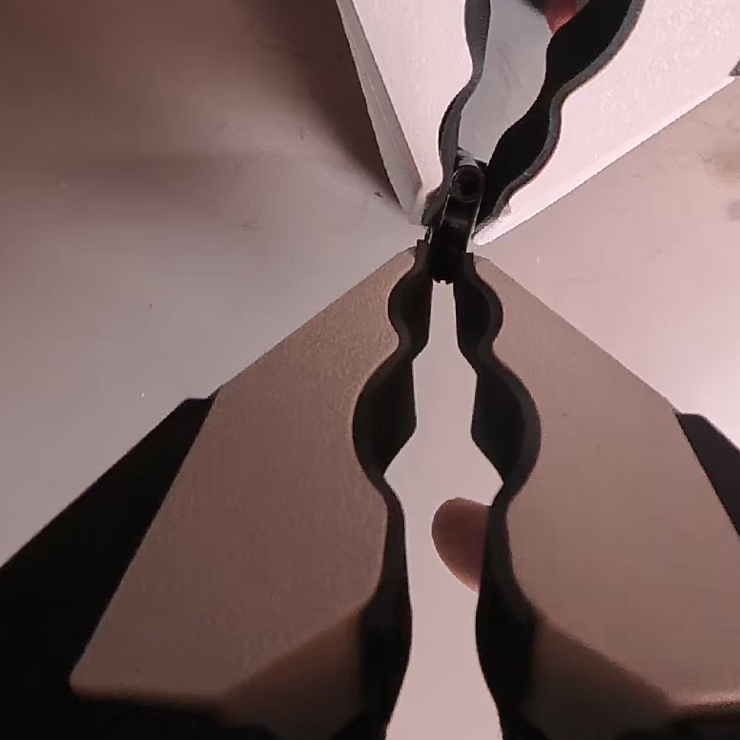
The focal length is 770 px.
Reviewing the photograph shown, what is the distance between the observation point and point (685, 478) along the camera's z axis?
8.2 centimetres

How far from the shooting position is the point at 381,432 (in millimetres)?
100

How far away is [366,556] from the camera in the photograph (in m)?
0.077

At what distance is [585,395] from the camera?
9.5cm

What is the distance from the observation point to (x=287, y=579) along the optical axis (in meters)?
0.076
